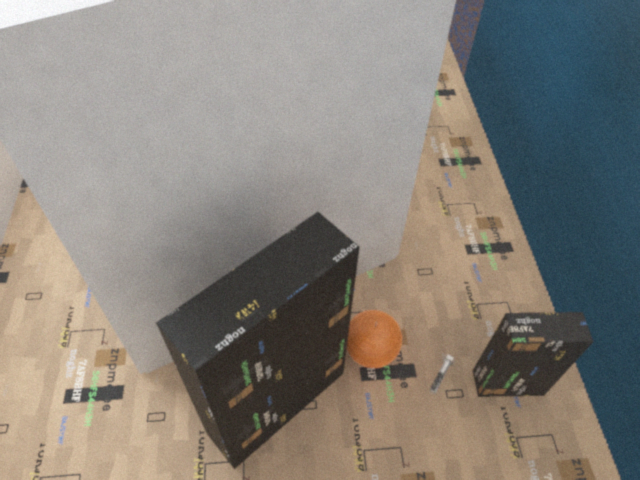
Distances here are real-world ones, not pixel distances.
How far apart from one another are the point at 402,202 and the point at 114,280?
392 millimetres

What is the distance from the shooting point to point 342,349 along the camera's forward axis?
68.6cm

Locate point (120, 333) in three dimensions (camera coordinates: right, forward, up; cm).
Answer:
(-24.1, 66.3, -11.3)

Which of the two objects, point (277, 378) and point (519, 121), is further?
point (519, 121)

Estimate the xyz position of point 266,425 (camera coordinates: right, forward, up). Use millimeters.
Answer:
(-65, 661, -224)

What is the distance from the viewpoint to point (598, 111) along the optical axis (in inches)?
42.98

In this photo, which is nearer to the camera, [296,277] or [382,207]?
[296,277]

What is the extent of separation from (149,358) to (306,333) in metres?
0.276

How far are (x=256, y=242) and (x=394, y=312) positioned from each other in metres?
0.268

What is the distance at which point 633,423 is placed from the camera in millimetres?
1037

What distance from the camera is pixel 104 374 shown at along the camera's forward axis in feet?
2.469

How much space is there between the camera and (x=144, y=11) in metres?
0.391

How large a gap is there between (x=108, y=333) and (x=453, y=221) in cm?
57.3

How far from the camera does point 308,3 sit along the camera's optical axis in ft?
1.490

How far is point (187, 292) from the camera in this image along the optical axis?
66.4 cm

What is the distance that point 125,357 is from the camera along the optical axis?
0.768 m

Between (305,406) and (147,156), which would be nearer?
(147,156)

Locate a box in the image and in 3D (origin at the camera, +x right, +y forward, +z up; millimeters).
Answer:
(530,353), at (244, 636, -132)
